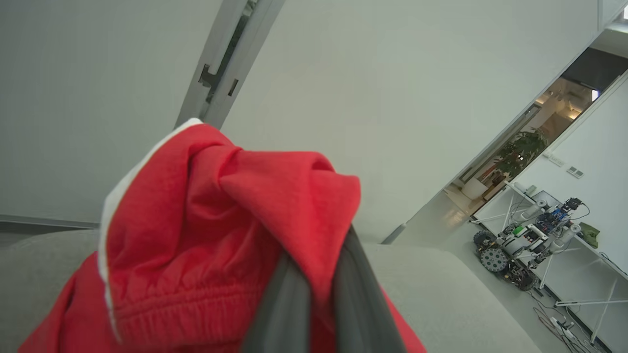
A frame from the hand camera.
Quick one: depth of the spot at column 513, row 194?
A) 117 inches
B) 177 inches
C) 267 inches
A
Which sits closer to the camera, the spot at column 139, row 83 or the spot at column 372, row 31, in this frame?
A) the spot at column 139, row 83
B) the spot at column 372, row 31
A
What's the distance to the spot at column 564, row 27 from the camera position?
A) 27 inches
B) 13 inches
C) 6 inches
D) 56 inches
A
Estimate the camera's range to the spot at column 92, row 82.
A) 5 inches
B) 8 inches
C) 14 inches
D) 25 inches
C
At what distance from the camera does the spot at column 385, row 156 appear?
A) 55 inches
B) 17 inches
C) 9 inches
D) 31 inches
D
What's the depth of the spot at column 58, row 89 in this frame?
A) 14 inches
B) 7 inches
A
